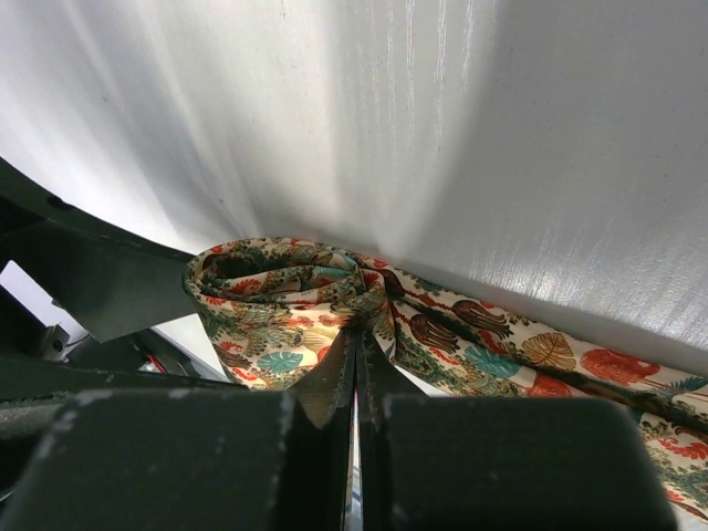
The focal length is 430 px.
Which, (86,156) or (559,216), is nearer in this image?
(559,216)

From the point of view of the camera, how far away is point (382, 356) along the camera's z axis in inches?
4.06

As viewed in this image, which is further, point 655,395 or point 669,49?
point 655,395

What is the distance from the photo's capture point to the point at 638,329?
0.104m

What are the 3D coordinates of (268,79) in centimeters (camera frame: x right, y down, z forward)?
(-2.7, -5.6, 13.1)

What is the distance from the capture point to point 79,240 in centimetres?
17.6

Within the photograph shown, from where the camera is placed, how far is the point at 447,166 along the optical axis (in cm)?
11.0

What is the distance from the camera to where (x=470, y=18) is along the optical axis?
0.086m

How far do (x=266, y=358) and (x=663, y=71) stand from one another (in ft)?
0.423

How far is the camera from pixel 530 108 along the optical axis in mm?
89

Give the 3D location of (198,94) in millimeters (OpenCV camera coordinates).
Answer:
(-58, -62, 158)

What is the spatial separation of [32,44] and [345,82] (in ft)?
0.628

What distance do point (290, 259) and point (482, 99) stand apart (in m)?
0.086

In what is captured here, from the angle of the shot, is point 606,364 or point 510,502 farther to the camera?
point 606,364

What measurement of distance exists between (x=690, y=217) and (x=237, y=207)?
158 mm

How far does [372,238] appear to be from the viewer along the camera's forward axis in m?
0.146

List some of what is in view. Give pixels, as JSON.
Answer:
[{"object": "curled tie", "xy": [277, 293]}]

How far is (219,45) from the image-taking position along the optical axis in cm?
13.6
